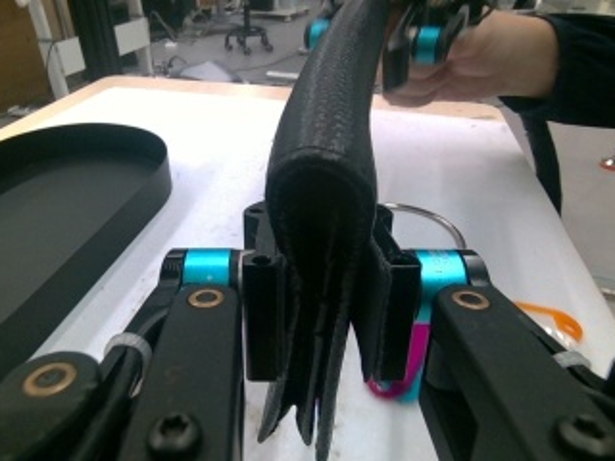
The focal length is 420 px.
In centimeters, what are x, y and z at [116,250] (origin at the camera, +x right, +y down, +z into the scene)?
(-12.2, 1.3, 25.7)

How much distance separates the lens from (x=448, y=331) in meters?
0.07

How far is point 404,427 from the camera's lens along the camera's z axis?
7.20 inches

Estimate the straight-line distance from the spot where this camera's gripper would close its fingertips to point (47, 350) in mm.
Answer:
168

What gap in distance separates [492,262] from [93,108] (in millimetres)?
455

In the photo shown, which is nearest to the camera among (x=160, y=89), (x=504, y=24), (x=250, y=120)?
(x=504, y=24)

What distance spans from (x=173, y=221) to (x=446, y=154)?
0.26 meters

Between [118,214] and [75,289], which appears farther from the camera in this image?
[118,214]

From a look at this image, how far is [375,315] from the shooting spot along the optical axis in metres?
0.08

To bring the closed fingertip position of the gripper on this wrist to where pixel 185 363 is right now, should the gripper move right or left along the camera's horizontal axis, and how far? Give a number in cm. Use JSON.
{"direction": "left", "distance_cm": 1.8}

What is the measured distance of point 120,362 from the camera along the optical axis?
0.06 m

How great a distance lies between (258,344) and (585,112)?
0.35 meters

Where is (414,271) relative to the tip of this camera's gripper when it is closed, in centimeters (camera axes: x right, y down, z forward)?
(1.8, 0.0, -3.8)

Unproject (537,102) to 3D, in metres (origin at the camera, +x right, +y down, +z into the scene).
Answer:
(0.177, -0.099, 0.336)

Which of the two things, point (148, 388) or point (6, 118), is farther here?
point (6, 118)

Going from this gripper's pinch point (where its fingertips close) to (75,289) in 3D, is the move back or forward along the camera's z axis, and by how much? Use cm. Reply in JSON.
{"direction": "forward", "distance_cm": 11.0}

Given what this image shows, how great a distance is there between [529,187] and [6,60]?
8.322 ft

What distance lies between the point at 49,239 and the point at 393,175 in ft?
0.90

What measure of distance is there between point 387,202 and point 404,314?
0.26m

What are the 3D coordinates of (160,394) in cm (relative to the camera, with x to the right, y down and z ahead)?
(-1.9, 2.1, 5.1)

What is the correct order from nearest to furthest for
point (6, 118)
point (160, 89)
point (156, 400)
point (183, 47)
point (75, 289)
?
point (156, 400)
point (75, 289)
point (160, 89)
point (6, 118)
point (183, 47)

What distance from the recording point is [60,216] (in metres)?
0.30

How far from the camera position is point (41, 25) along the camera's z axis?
1.75 m

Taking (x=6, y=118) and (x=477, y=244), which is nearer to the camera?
(x=477, y=244)

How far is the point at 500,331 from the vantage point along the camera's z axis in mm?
65

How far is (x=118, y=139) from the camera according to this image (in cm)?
36.4

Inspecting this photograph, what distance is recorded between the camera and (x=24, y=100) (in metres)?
2.16
